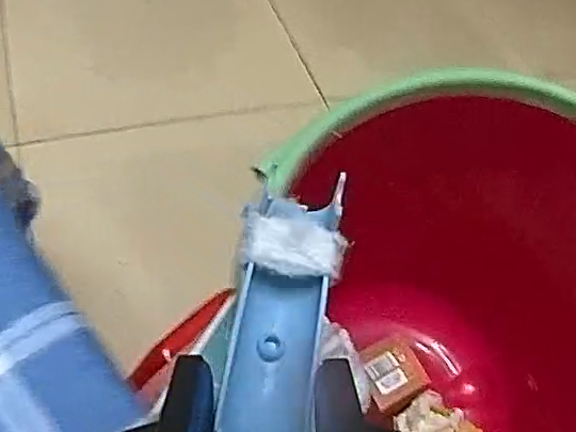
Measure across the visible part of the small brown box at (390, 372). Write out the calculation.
Actual size ≈ 4.8 cm
Edge pixels: (374, 343), (407, 403)
Apparent size = √((407 − 374)² + (403 − 343)²) = 68 px
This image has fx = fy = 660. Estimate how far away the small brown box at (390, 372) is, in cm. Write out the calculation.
Depth = focal length × actual size ÷ apparent size = 660 × 4.8 ÷ 68 = 46.6 cm
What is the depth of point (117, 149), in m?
0.94
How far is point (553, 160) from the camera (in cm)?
35.0
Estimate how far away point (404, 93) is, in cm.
32.3
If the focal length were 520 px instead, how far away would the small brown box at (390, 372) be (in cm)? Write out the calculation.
Depth = focal length × actual size ÷ apparent size = 520 × 4.8 ÷ 68 = 36.7 cm
